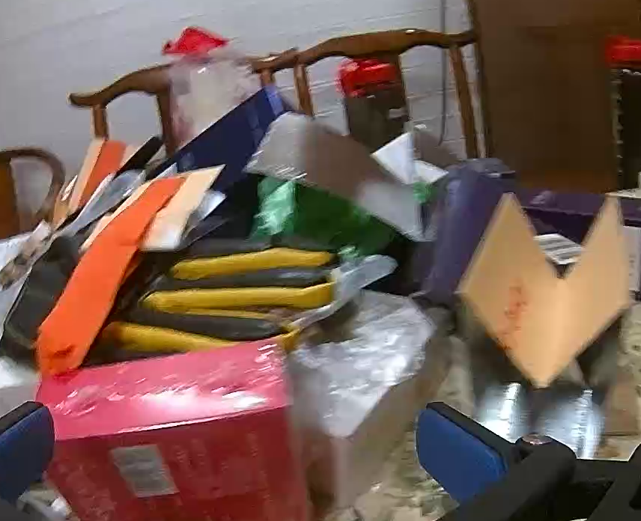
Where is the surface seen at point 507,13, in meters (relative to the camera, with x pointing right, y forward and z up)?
(0.473, 1.229, 0.598)

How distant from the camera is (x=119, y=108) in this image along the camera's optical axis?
148.0cm

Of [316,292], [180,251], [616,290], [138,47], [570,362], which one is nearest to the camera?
[616,290]

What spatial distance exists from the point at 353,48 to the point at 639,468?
1.31 m

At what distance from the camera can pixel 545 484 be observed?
7.8 centimetres

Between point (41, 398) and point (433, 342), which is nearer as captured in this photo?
point (41, 398)

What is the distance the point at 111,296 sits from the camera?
23.6 centimetres

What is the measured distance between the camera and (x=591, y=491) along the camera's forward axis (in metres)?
0.08

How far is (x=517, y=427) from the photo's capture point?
210mm

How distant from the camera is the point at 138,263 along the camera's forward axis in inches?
10.46

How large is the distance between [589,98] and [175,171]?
2.820ft

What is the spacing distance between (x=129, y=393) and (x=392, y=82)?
50.1 cm

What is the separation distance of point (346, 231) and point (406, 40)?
1114mm

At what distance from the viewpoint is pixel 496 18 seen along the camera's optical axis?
1.30 metres

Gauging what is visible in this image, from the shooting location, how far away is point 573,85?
3.253 feet

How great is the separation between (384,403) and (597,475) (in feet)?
0.55

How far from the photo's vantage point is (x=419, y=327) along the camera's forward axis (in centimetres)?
28.5

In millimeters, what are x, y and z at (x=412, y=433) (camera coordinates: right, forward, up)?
(50, 281, -89)

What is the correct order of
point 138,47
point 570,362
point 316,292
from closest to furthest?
point 570,362 → point 316,292 → point 138,47

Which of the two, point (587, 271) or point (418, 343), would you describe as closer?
point (587, 271)

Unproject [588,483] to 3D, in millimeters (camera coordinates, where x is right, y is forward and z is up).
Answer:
(46, 81, -36)

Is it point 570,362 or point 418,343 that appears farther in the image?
point 418,343

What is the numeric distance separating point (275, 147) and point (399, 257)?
0.314ft
